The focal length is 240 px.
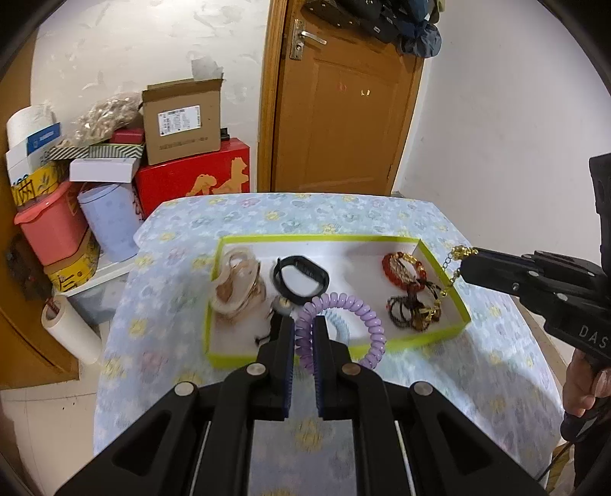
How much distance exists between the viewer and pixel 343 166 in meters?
1.13

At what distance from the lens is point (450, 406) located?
53 mm

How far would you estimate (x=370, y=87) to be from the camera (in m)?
0.86

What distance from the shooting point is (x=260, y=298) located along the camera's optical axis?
234 millimetres

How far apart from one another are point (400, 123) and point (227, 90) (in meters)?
0.96

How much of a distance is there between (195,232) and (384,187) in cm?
136.1

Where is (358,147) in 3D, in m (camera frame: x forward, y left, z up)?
(1.092, -0.293, 0.594)

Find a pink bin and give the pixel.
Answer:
(49, 225)

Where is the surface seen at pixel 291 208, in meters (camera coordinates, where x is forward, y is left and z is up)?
(0.394, 0.019, 0.092)

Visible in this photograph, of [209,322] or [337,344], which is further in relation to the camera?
[209,322]

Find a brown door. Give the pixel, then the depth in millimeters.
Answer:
[340,103], 863 millimeters

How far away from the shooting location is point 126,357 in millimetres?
173

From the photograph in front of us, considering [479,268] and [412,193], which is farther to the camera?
[412,193]

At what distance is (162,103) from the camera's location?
0.47 m

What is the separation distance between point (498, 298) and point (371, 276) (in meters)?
0.24

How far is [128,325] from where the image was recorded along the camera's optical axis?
0.654 ft

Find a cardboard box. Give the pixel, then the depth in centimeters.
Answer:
[183,118], 53.9 centimeters

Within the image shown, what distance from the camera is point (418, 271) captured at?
1.000 feet

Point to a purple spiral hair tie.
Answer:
[356, 309]

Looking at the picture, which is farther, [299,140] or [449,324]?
[299,140]

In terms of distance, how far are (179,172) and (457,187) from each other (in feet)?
4.42

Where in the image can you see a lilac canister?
(107, 221)

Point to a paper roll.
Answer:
(70, 330)
